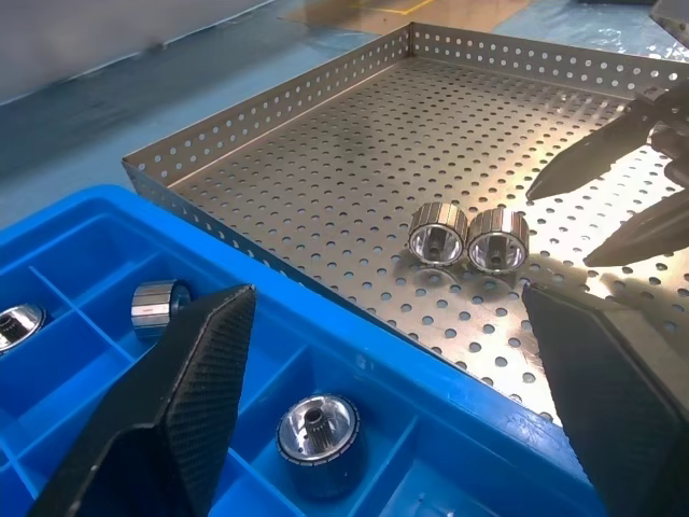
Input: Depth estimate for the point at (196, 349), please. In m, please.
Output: 0.072 m.
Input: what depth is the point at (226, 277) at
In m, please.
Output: I'd say 0.198 m.
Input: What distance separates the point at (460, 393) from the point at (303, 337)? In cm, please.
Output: Around 7.0 cm, point to point.
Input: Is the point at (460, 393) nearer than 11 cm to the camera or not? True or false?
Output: false
